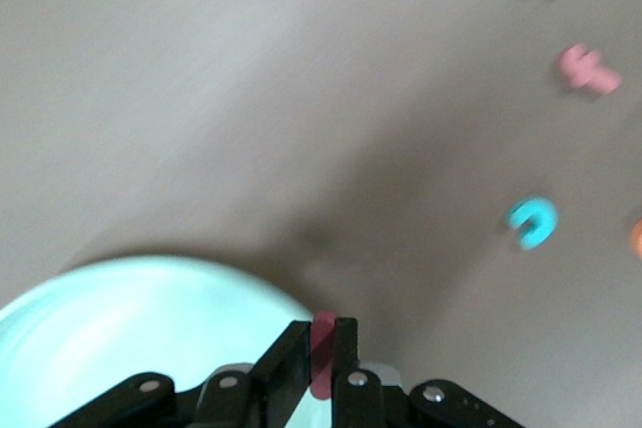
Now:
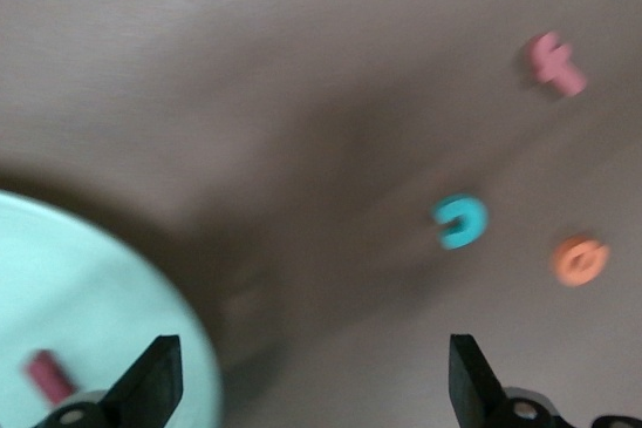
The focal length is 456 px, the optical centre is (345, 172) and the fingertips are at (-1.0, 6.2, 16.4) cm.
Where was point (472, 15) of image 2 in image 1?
[501, 46]
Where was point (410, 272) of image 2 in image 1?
[498, 274]
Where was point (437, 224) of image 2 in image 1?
[512, 228]
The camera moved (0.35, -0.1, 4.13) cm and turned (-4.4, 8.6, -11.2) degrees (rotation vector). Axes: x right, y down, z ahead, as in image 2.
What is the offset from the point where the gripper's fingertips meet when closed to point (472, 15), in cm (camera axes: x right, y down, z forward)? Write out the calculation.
Match in image 1: (501, 46)
Lens distortion: small
With the camera's turn undone = (501, 46) rotated by (4.4, -8.6, 11.2) degrees = (455, 40)
Parallax in y = 40 − 15 = 25 px
Pixels from centre = 40 − 172 = -132 px
Depth = (focal length × move down − pixels from centre × move ahead) / parallax = (456 × (-0.1) − (-132) × 4.13) / 25 = (-45.6 − (-545.16)) / 25 = 499.56 / 25 = 20.0 cm
Right of the camera = (x − centre x) × depth / focal length = (472 − 345) × 20.0 / 456 = 5.6 cm
Down from the camera = (y − centre y) × depth / focal length = (15 − 172) × 20.0 / 456 = -6.9 cm
Offset = (right, down, depth) − fingertips = (5.6, -6.9, 20.0) − (-1.0, 6.2, 16.4) = (6.6, -13.1, 3.6) cm
Is that point where the fingertips would close? no
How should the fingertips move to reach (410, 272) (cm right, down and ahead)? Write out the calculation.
Match in image 1: (498, 274)
Lens distortion: small
With the camera's turn undone = (498, 274) rotated by (4.4, -8.6, 11.2) degrees = (406, 255)
Parallax in y = 255 − 272 = -17 px
Pixels from centre = 255 − 172 = 83 px
Depth = (focal length × move down − pixels from centre × move ahead) / parallax = (456 × (-0.1) − 83 × 4.13) / (-17) = (-45.6 − 342.79) / (-17) = -388.39 / (-17) = 22.8 cm
Right of the camera = (x − centre x) × depth / focal length = (410 − 345) × 22.8 / 456 = 3.2 cm
Down from the camera = (y − centre y) × depth / focal length = (272 − 172) × 22.8 / 456 = 5.0 cm
Offset = (right, down, depth) − fingertips = (3.2, 5.0, 22.8) − (-1.0, 6.2, 16.4) = (4.2, -1.2, 6.4) cm
Is that point where the fingertips would close? no
